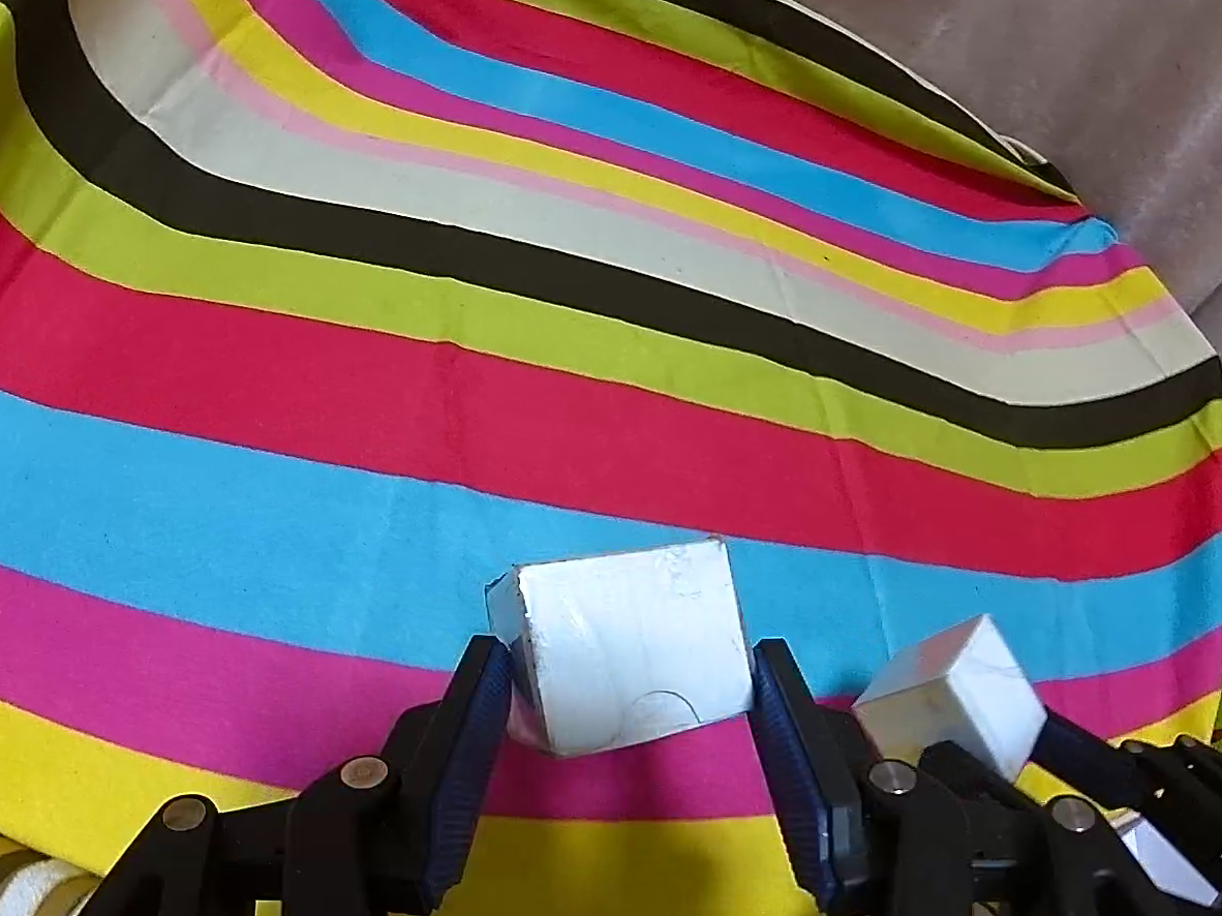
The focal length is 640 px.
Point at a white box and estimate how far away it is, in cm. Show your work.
Position in the image: (627, 648)
Endpoints: (603, 556), (639, 742)
Apparent size = √((639 - 603)² + (742 - 556)²) = 189 px
Real size ≈ 3.2 cm
Distance = focal length · real size / apparent size = 640 · 3.2 / 189 = 10.8 cm
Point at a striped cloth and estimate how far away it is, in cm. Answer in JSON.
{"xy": [316, 262], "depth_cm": 24.7}
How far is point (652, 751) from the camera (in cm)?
18.7
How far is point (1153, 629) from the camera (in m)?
0.314
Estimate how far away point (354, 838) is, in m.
0.064
